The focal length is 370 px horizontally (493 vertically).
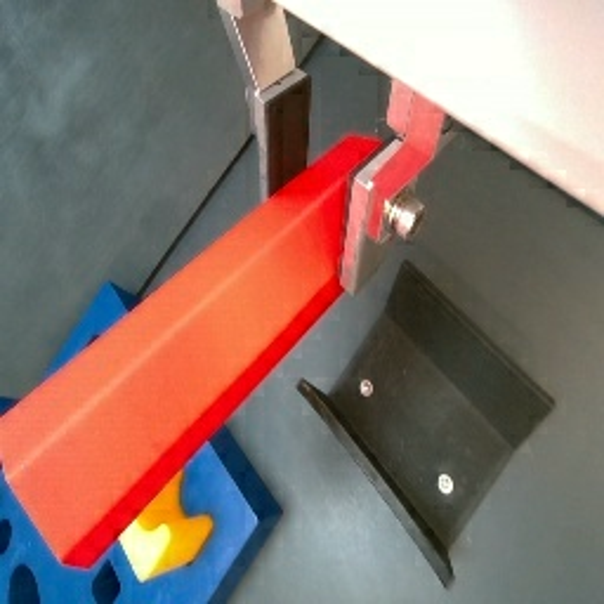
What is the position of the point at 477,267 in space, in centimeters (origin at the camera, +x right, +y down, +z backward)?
(14.8, -2.2, -29.6)

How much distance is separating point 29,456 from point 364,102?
1.163 ft

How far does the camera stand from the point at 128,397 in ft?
0.34

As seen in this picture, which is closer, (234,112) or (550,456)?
(550,456)

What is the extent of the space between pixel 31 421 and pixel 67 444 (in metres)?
0.01

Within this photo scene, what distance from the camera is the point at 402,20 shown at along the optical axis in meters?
0.07

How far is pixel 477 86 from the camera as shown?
0.218 ft

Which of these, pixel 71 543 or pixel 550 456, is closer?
pixel 71 543

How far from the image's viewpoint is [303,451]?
30.9cm

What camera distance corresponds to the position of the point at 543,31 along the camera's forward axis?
5.7cm

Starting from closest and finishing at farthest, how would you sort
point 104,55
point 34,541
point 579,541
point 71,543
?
point 71,543
point 579,541
point 34,541
point 104,55

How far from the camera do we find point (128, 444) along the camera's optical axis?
0.347 feet

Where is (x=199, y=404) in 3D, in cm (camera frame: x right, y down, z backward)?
(-3.1, 2.4, -11.9)

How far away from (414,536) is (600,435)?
0.14 metres

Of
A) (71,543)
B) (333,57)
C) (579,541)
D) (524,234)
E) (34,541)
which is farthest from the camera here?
(333,57)

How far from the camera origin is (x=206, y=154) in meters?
0.39

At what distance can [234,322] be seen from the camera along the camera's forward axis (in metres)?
0.12

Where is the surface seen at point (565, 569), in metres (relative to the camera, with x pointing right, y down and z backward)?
(0.175, 0.129, -0.237)

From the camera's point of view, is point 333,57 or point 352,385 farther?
point 333,57

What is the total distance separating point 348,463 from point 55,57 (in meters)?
0.37

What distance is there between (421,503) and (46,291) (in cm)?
37.7

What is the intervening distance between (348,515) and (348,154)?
216 millimetres

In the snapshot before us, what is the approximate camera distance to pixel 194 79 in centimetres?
36.6
